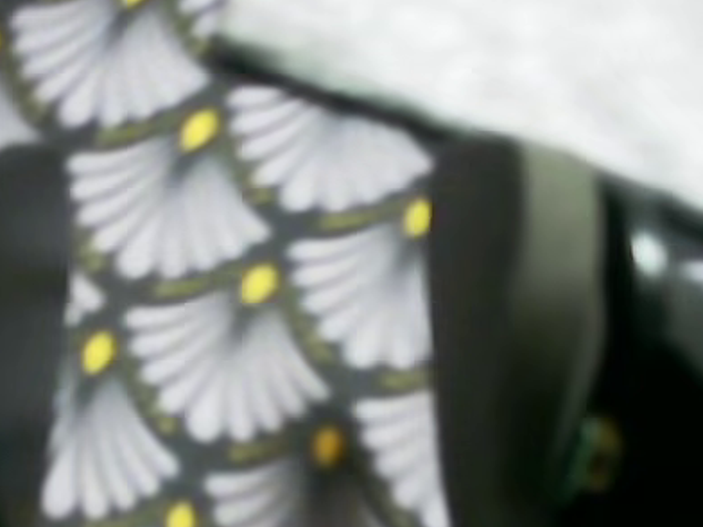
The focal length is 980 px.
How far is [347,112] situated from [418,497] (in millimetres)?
63

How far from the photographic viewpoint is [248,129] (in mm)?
158

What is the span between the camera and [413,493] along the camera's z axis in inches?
6.07

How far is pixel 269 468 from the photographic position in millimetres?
153

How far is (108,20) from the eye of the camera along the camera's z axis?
0.520 ft

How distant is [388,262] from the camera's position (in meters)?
0.158

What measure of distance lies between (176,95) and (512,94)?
5.5cm

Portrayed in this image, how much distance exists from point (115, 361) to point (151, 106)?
0.137 ft

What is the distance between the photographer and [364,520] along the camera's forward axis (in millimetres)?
153

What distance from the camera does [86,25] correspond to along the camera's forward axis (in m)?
0.158

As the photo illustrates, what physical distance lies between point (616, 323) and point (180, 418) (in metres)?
0.085

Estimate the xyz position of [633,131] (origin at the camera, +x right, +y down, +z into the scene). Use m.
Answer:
(0.045, -0.021, 0.162)

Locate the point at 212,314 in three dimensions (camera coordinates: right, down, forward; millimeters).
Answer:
(-23, 8, 155)

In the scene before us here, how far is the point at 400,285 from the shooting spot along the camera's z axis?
15.7 cm

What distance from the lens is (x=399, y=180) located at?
0.523 feet

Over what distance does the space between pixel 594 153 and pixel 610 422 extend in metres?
0.081

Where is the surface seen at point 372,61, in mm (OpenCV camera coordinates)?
(3, -33, 161)
